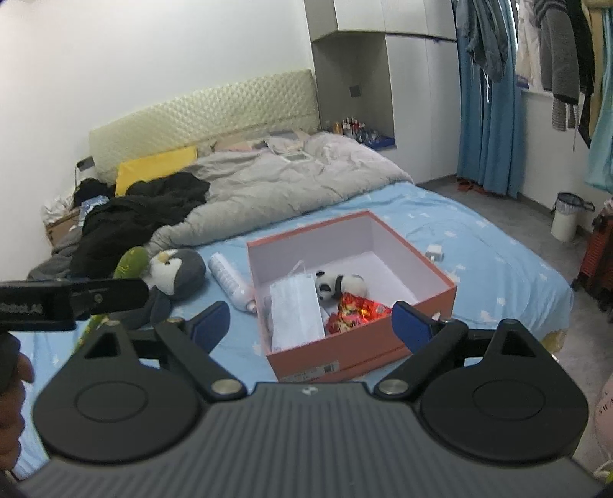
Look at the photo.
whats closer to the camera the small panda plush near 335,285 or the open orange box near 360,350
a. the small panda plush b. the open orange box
b
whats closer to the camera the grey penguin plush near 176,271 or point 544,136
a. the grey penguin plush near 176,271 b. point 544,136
a
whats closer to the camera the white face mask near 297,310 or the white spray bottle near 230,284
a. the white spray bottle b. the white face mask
b
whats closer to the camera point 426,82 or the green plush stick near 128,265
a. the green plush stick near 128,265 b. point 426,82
a
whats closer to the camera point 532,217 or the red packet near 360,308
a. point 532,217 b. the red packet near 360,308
b
